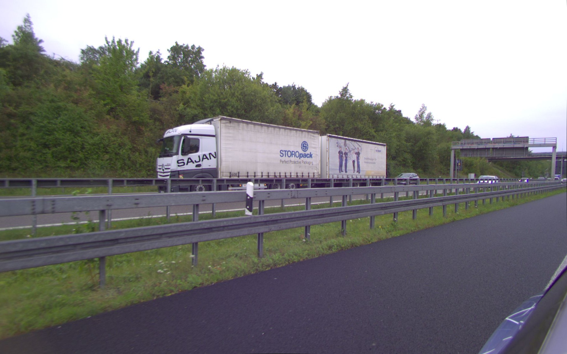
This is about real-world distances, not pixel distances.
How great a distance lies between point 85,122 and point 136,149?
489cm

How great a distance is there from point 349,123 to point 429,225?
41.0 metres

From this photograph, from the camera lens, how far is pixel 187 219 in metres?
7.80

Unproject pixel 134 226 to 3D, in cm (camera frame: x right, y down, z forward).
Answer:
(-343, 121, 693)

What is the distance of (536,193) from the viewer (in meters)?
24.1

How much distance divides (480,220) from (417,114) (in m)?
74.0

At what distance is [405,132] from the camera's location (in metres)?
56.5

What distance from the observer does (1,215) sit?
124 inches

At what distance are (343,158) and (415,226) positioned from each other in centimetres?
1356

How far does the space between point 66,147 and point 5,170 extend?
3848mm

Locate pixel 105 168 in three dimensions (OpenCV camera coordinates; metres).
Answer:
(-14.12, -0.38, 23.72)

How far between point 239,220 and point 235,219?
0.59ft

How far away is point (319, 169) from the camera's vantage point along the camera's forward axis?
19891mm

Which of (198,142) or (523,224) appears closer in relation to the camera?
(523,224)

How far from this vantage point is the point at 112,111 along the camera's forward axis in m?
30.1

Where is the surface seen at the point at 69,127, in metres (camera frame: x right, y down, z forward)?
(-16.03, -3.36, 22.33)

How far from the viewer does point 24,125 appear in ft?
70.2

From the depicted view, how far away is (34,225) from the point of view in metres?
6.33

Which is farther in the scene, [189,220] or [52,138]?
[52,138]

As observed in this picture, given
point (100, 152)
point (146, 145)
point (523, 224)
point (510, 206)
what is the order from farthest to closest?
point (146, 145)
point (100, 152)
point (510, 206)
point (523, 224)

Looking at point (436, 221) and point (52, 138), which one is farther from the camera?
point (52, 138)

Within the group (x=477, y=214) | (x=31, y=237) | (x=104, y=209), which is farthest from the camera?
(x=477, y=214)

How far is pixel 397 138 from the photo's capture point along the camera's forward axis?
157 feet
